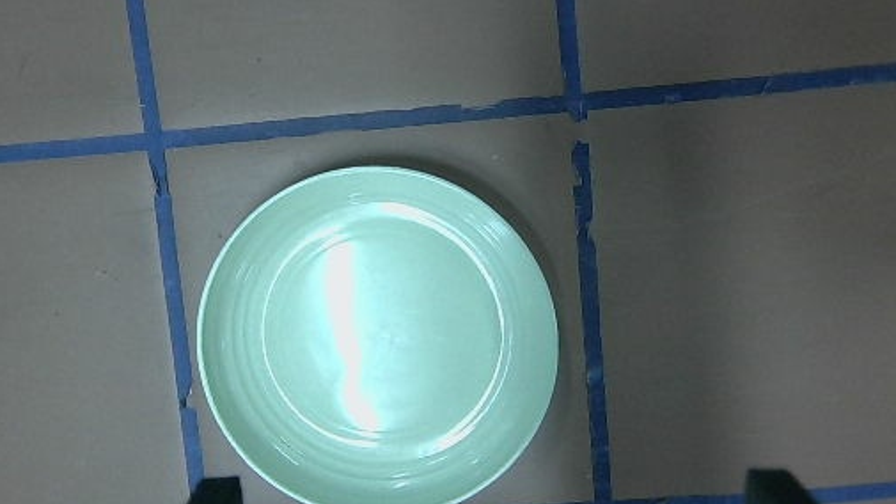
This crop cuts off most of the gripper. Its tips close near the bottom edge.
1. Determine the left-right offset of the green plate at (x=377, y=336) from the fingertips.
(A) right 4.2 cm
(B) left 4.2 cm
(B) left 4.2 cm
2. how far do I still have to push forward to be even with the green plate at (x=377, y=336)
(A) 31.5 cm
(B) 44.8 cm
(C) 22.2 cm
(A) 31.5 cm
